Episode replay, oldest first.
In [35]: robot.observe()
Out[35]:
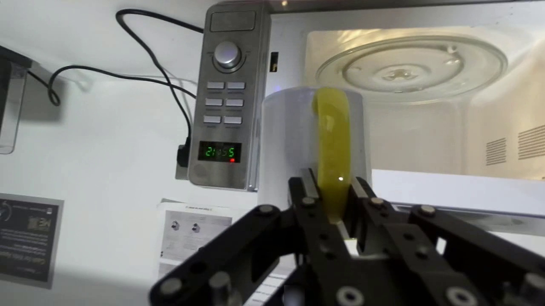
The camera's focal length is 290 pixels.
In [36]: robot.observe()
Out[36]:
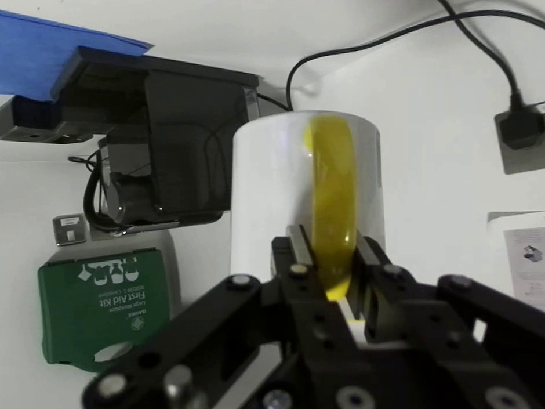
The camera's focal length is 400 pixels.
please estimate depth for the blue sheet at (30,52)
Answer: ~51.5 cm
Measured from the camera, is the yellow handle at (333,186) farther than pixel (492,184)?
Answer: no
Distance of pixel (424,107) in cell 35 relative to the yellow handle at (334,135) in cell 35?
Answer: ~54.0 cm
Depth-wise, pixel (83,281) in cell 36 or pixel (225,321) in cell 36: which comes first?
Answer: pixel (225,321) in cell 36
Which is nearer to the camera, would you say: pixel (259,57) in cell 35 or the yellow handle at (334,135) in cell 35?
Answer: the yellow handle at (334,135) in cell 35
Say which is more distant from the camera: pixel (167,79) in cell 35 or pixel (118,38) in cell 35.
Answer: pixel (167,79) in cell 35
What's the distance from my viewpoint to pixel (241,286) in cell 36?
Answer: ~11.7 cm
